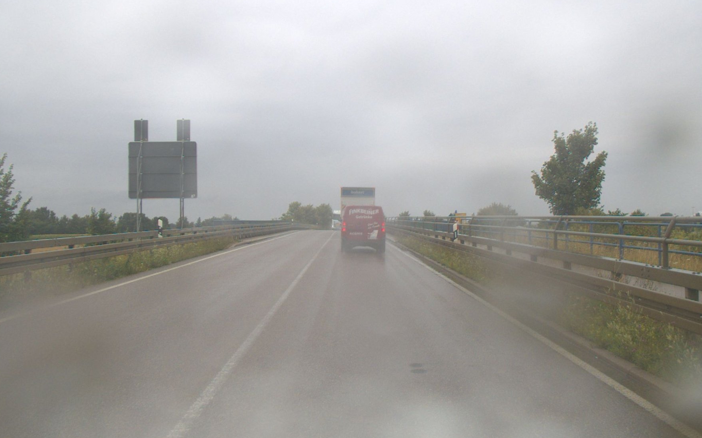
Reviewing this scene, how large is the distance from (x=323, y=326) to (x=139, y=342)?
2.42 m

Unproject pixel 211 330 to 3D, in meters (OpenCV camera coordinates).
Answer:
(-1.82, 1.39, 8.49)

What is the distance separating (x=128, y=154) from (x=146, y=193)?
179 cm

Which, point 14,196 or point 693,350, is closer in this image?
point 693,350

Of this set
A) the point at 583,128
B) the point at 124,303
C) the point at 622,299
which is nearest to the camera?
the point at 622,299

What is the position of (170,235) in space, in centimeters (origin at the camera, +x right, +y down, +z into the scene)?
(-632, 55, 2257)

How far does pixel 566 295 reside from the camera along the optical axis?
1072 cm

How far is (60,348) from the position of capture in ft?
23.9

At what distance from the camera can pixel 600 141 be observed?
34.2 metres

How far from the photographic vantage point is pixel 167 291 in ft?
41.6

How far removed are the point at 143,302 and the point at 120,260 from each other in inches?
223

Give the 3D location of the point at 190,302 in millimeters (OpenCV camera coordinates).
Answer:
(-2766, 1367, 11109)

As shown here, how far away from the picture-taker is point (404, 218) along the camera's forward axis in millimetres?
42754

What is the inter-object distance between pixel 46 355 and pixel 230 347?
1921 millimetres

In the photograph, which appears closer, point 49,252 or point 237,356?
point 237,356

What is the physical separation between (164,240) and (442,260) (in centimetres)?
886

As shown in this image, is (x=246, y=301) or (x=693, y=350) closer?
(x=693, y=350)

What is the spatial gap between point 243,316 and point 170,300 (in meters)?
2.31

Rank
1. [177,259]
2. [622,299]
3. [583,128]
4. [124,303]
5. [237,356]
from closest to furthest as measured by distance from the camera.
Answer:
[237,356] → [622,299] → [124,303] → [177,259] → [583,128]

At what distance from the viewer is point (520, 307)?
1045 centimetres

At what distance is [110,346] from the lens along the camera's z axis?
24.0 feet

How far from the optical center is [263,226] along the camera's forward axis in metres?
47.6

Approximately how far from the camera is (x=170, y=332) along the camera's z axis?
27.1ft
